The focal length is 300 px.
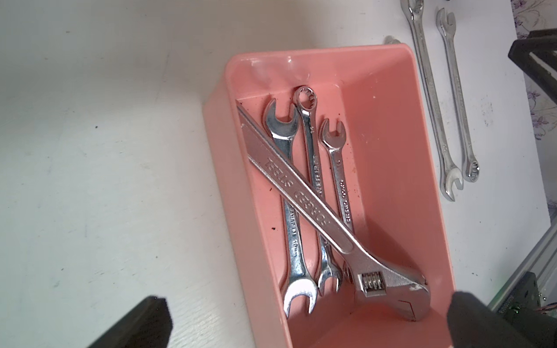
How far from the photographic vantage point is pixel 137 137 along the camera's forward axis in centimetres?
21.0

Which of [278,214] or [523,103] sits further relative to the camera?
[523,103]

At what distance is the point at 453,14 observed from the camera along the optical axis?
0.38 m

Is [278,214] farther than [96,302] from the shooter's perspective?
Yes

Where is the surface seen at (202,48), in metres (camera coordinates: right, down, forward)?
(-0.057, -0.091, 0.227)

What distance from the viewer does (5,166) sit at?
0.18m

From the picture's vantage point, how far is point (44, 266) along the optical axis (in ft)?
0.63

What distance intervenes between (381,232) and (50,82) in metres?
0.28

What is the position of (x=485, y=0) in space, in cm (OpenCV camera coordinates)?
(35.0, -27.4, 43.5)

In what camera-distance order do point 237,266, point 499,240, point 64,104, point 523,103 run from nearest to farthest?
point 64,104 < point 237,266 < point 499,240 < point 523,103

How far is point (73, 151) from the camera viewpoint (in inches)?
7.70

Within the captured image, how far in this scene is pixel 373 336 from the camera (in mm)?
268

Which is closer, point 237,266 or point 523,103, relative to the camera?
point 237,266

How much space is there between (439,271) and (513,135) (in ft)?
1.29

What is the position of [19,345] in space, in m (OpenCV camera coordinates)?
(-0.140, 0.086, 0.190)

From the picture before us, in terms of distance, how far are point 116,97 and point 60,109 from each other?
0.097 ft

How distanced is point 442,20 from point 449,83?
0.08 metres

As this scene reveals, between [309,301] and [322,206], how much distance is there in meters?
0.08

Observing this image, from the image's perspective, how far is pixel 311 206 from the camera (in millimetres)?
247

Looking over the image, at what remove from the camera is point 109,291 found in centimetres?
20.8

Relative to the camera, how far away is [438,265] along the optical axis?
0.795 ft

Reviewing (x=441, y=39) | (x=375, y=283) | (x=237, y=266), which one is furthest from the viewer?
(x=441, y=39)

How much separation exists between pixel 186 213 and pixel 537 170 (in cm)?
64.9
